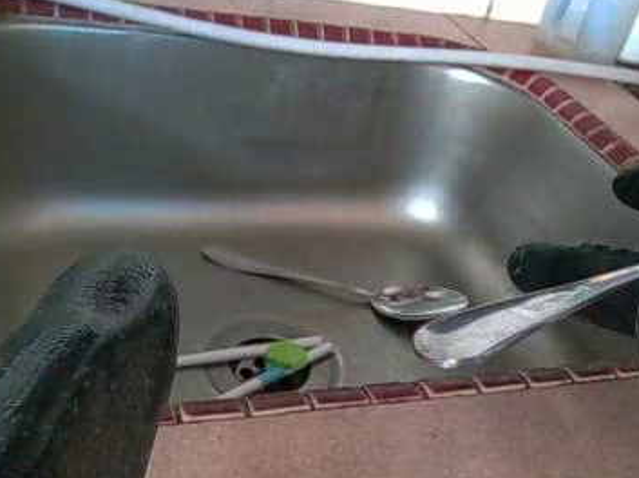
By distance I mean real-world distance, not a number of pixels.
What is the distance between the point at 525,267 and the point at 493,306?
69 millimetres

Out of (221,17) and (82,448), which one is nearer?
(82,448)

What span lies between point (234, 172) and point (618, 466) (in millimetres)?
358

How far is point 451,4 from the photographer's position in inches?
23.65

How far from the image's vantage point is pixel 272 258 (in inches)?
20.59

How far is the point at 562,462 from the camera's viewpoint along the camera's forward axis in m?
0.221

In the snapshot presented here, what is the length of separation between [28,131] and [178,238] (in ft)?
0.389

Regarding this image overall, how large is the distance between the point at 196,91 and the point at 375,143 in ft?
0.462

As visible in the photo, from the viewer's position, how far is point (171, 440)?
19.9cm

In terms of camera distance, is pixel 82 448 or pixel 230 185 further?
pixel 230 185

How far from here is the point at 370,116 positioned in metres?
0.531

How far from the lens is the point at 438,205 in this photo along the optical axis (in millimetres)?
566

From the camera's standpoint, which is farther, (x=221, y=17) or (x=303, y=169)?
(x=303, y=169)

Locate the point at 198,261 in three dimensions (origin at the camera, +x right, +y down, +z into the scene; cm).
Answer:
(-8.3, 1.6, 50.3)

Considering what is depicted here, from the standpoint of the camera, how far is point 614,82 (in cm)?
55.0

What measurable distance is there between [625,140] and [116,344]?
45.0 cm

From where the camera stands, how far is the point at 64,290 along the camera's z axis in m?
0.084

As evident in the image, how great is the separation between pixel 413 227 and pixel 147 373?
1.606ft

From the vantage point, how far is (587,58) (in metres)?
0.544

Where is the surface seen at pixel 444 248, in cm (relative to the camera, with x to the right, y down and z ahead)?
(9.6, 0.8, 55.5)

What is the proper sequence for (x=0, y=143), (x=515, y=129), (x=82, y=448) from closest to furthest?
1. (x=82, y=448)
2. (x=0, y=143)
3. (x=515, y=129)

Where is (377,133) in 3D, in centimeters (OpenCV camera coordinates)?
(4.3, -7.8, 54.1)

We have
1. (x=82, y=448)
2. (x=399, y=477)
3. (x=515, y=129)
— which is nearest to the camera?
(x=82, y=448)
